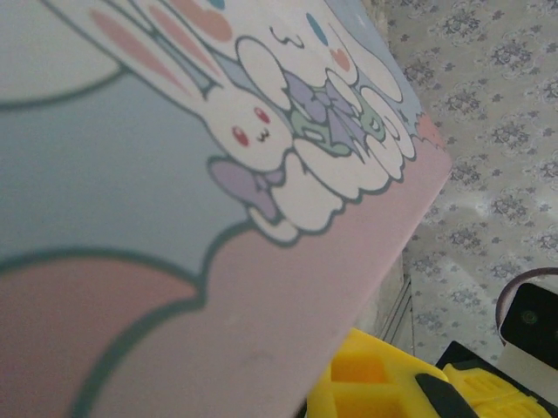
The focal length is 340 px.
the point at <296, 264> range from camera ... 6.0 cm
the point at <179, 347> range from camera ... 4.4 cm
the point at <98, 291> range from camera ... 4.0 cm
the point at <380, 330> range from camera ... 49.1 cm
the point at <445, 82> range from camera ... 54.7 cm
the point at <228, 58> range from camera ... 7.0 cm
